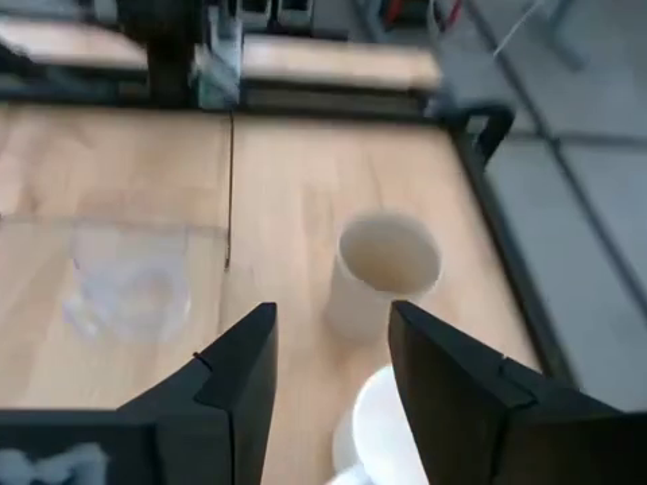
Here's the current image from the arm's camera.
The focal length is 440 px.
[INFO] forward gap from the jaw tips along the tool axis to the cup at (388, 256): 0.227 m
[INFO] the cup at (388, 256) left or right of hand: right
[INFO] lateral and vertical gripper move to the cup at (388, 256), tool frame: right by 0.068 m and down by 0.076 m
